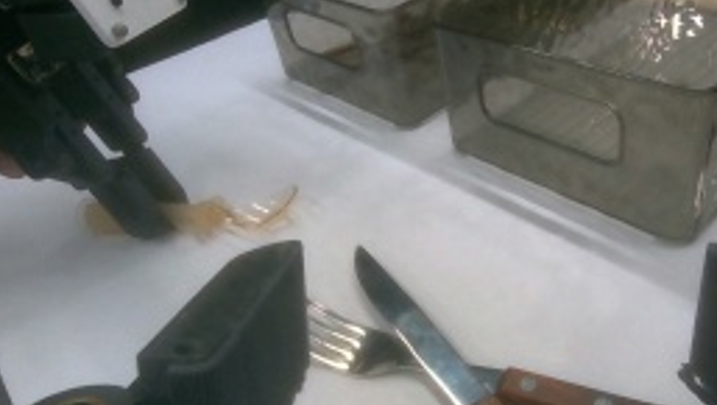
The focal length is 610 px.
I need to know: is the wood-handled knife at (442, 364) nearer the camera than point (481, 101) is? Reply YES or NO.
YES
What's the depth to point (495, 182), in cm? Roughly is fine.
It's 32 cm away.
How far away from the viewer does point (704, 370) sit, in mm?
Depth: 92 mm.
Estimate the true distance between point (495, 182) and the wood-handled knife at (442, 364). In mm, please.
The distance is about 127 mm.
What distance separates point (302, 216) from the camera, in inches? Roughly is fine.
Depth: 13 in.
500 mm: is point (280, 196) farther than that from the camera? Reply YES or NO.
NO
